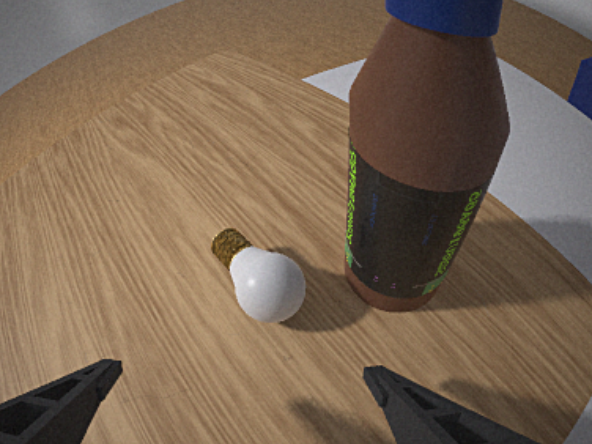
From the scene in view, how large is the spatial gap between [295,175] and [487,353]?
0.484 ft

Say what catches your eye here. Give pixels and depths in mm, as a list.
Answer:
- bulb (260,277): 137 mm
- bottle (422,131): 82 mm

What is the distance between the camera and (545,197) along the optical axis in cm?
19.3

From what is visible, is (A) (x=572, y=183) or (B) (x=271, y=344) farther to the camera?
(A) (x=572, y=183)

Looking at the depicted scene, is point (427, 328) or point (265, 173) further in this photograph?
point (265, 173)

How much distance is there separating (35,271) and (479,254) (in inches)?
10.87

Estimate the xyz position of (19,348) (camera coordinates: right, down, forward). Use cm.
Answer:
(-16.5, 7.2, 15.2)

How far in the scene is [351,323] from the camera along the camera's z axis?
0.153 m

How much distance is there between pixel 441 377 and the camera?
13.4 cm

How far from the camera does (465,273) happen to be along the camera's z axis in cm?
16.5

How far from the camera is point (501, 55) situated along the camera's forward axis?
205.7cm

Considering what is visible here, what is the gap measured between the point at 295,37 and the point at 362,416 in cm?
260.1

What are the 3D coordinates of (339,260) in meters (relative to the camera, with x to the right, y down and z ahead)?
(0.022, 0.019, 0.175)

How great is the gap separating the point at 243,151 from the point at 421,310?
15.4 centimetres

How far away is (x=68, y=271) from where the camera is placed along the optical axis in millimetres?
186

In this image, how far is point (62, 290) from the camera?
0.177m

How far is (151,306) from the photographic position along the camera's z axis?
6.54 inches
